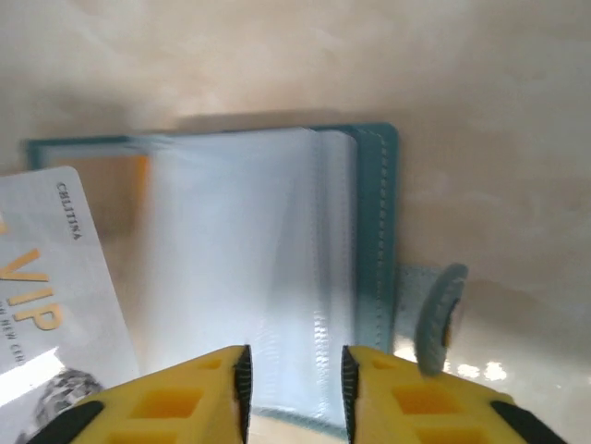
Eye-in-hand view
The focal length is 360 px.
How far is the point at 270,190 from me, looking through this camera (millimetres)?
approximately 117 millimetres

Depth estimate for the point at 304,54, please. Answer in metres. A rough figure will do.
approximately 0.11 metres

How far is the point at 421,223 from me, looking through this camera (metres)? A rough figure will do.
approximately 0.11 metres

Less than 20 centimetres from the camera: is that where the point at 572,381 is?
yep

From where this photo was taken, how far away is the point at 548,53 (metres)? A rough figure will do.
approximately 0.09 metres

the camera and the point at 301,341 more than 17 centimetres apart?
nope

